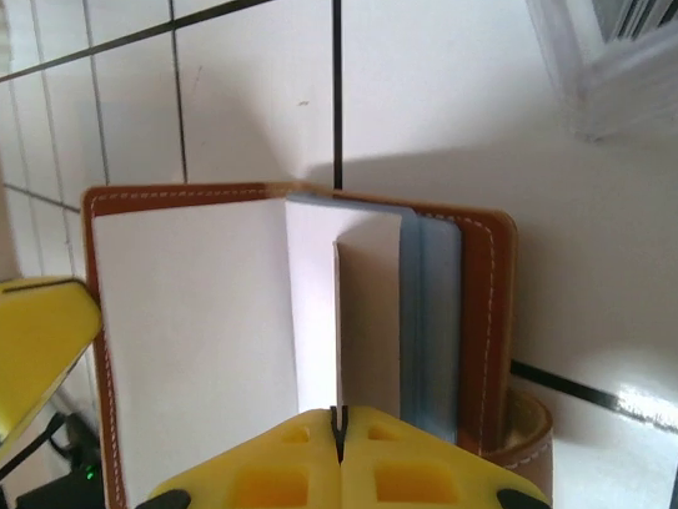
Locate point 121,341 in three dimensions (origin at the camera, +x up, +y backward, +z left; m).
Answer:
(-0.025, -0.141, 0.063)

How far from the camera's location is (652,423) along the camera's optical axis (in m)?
0.10

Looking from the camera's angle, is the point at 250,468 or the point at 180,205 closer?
the point at 250,468

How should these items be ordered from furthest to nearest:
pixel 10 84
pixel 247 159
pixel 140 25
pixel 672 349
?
pixel 10 84, pixel 140 25, pixel 247 159, pixel 672 349

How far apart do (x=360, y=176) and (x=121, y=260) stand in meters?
0.07

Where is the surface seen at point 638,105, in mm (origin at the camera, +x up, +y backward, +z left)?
(28, -93, -56)

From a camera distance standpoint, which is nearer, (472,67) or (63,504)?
(472,67)

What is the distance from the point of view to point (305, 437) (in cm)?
7.9

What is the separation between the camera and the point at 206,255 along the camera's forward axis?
0.14 metres

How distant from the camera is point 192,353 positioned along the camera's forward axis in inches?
5.78

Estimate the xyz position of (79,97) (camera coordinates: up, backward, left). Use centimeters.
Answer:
(9.8, -30.4, 16.3)

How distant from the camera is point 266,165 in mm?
180

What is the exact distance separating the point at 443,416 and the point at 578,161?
66mm

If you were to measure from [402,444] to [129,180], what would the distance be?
0.25m

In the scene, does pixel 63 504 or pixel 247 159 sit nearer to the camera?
pixel 247 159

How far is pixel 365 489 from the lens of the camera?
0.06 m

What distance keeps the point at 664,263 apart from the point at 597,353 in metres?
0.02

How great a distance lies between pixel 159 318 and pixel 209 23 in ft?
0.38

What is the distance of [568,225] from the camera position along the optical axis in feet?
0.35

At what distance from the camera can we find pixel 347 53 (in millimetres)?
142

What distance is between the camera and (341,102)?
14.7cm

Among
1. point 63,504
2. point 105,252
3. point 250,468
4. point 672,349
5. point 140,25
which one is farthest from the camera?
point 63,504
